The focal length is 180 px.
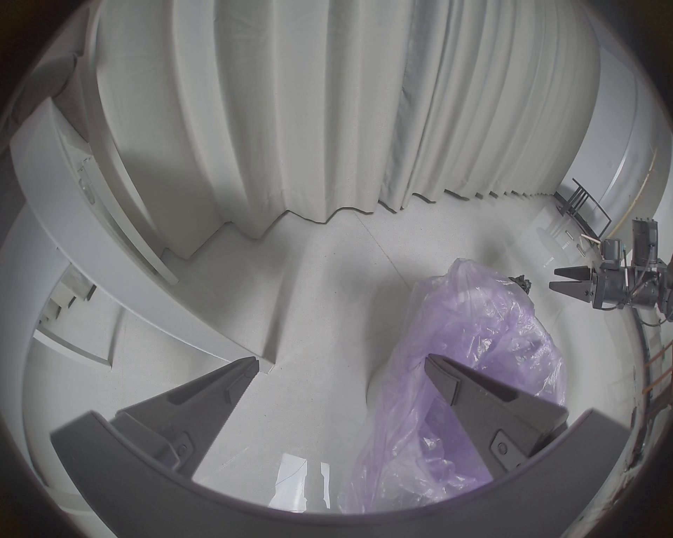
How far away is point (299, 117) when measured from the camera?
1.072ft

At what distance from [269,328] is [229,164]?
37.3 centimetres

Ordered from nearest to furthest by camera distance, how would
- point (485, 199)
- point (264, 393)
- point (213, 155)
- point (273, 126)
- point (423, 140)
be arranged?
point (264, 393)
point (213, 155)
point (273, 126)
point (423, 140)
point (485, 199)

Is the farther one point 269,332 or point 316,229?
point 316,229

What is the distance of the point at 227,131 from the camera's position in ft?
0.85

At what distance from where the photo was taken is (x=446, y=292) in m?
0.17

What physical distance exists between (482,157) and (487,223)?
30.4 cm

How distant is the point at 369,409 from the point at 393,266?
355 millimetres

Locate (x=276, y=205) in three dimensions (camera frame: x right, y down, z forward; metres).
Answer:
(-0.186, -0.201, 0.523)

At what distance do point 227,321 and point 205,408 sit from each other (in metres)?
0.38

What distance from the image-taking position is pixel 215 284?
41.7 centimetres

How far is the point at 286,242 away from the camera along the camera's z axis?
0.52 metres

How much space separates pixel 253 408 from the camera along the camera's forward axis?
27.0 cm

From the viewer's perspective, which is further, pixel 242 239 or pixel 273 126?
pixel 242 239

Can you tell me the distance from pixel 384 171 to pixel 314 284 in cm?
38.3

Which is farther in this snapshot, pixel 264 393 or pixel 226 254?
pixel 226 254

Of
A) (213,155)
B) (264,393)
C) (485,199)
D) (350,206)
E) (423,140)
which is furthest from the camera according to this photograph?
(485,199)

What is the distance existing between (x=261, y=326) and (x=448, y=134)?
82.0 cm

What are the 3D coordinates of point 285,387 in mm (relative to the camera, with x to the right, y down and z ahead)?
(-99, 226, 301)

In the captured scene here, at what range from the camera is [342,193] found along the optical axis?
0.54m

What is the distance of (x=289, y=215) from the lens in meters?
0.59

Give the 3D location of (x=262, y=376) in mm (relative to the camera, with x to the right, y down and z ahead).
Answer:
(-147, 210, 309)

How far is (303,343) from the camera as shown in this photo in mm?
357
